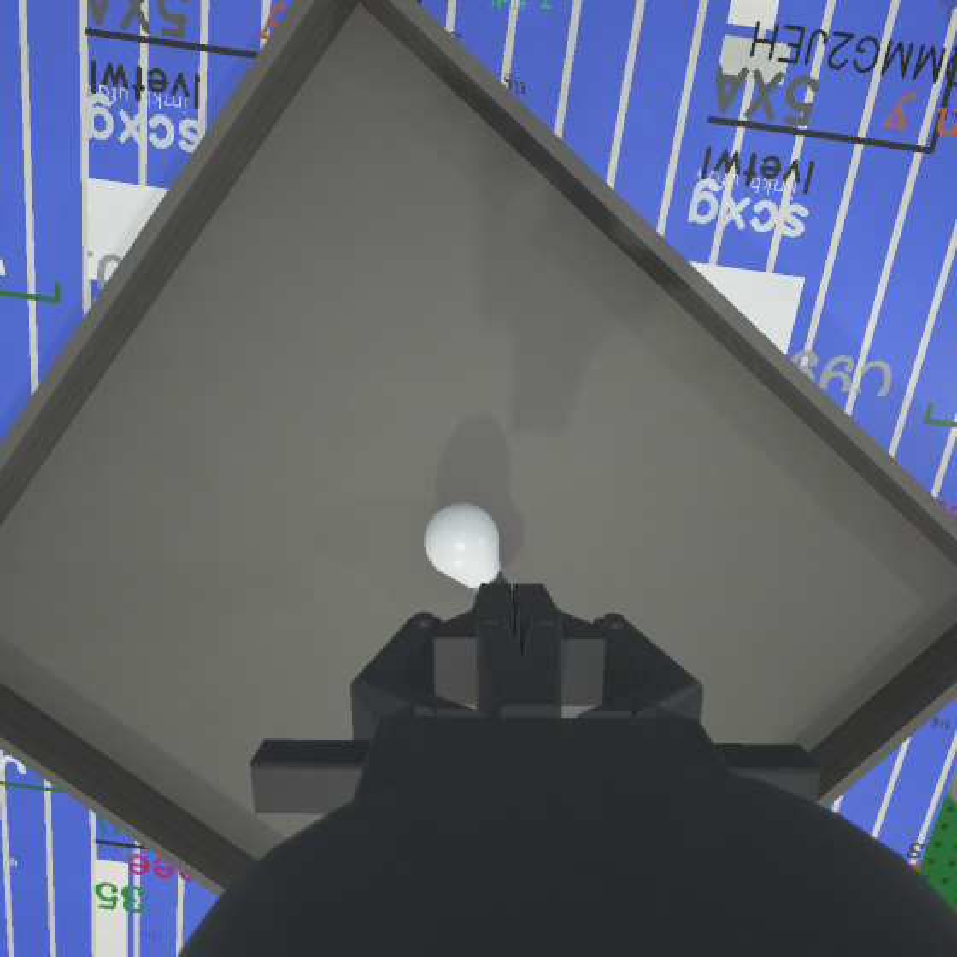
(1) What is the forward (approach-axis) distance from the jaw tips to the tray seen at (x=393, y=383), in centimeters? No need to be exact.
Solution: 4 centimeters
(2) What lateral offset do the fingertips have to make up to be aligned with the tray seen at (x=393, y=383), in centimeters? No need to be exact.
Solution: 4 centimeters to the left
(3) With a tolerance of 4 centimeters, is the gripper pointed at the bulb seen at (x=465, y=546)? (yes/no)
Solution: yes
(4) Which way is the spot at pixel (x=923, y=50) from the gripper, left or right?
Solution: right
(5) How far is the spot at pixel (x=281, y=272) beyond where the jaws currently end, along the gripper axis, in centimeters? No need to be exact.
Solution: 4 centimeters
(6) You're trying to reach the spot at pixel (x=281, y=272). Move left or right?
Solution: left
